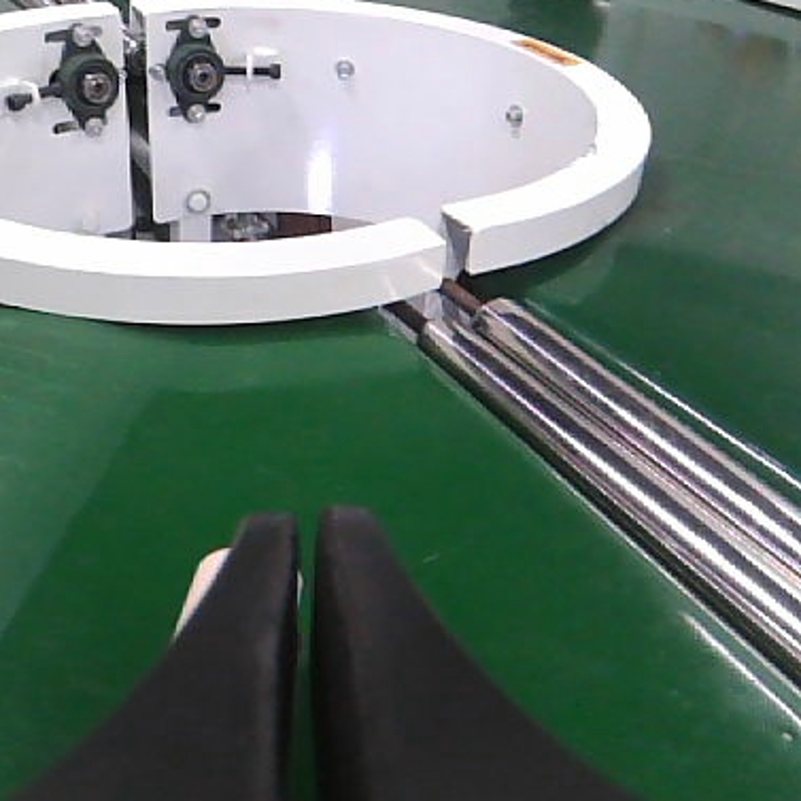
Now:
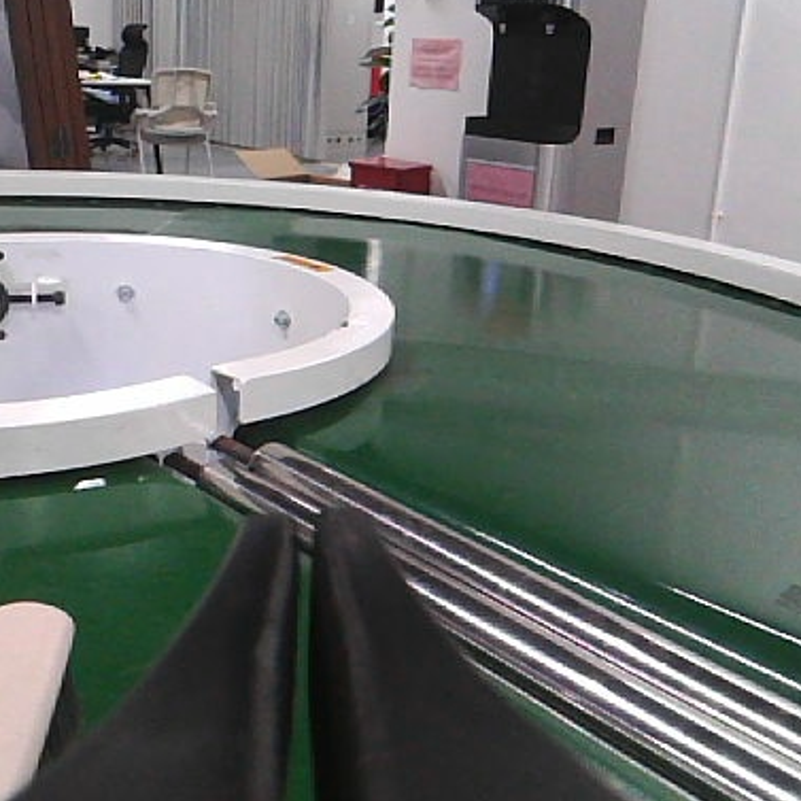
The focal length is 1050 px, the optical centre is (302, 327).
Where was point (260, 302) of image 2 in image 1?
[492, 93]
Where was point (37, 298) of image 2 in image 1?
[253, 71]
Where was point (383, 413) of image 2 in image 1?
[626, 261]
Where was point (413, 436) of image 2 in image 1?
[659, 299]
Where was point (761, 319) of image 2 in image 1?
out of view
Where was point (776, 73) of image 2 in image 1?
out of view
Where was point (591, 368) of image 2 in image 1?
out of view
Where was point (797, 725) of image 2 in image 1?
out of view
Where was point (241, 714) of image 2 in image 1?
on the gripper
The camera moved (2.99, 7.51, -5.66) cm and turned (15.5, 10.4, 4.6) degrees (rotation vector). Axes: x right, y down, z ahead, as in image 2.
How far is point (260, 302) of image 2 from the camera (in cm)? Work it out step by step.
Same point in image 1: (492, 93)
Lens distortion: small
Corrected for the turn = (492, 93) rotated by (-15.5, -10.4, -4.6) degrees = (289, 376)
Disparity in y = 376 - 302 = 74 px
Pixels from centre = 376 - 327 = 49 px
Depth = (focal length × move down - pixels from centre × move ahead) / disparity = (1050 × 7.51 - 49 × (-5.66)) / 74 = (7885.5 - (-277.34)) / 74 = 8162.84 / 74 = 110.3 cm
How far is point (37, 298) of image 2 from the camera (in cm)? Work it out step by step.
Same point in image 1: (253, 71)
Lens distortion: small
Corrected for the turn = (253, 71) rotated by (-15.5, -10.4, -4.6) degrees = (52, 370)
Disparity in y = 370 - 298 = 72 px
Pixels from centre = 370 - 327 = 43 px
Depth = (focal length × move down - pixels from centre × move ahead) / disparity = (1050 × 7.51 - 43 × (-5.66)) / 72 = (7885.5 - (-243.38)) / 72 = 8128.88 / 72 = 112.9 cm
